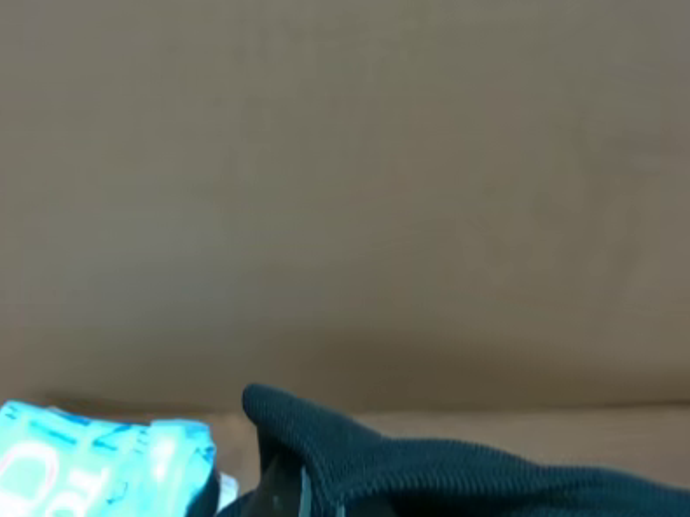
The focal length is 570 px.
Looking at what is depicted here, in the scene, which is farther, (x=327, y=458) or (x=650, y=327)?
(x=650, y=327)

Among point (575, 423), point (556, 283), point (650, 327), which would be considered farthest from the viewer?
point (575, 423)

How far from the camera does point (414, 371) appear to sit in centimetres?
69.2

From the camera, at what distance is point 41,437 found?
54.6 cm

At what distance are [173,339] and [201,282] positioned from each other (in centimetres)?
10.3

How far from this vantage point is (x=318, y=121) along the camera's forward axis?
0.434 meters

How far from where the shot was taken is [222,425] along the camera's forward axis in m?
0.738

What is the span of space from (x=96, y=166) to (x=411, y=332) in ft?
1.203

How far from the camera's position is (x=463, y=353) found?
2.202ft

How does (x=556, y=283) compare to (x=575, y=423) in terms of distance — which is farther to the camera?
(x=575, y=423)

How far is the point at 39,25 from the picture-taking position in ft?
1.193

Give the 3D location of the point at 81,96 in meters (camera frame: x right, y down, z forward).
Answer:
(-0.190, -0.117, 0.403)

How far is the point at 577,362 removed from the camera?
70.3 centimetres

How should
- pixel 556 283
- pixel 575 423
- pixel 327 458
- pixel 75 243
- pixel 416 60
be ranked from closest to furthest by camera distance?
pixel 327 458 → pixel 416 60 → pixel 75 243 → pixel 556 283 → pixel 575 423

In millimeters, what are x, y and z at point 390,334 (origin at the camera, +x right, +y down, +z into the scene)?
(50, 85, 635)

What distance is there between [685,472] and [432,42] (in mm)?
653

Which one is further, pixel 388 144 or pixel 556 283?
pixel 556 283

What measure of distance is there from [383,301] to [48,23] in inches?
15.10

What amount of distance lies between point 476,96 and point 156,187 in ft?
0.870

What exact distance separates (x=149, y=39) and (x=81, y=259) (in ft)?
0.782

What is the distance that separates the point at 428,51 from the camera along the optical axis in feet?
1.318

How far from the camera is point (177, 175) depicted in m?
0.460

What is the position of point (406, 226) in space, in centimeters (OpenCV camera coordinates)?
(5.5, -2.9, 52.1)
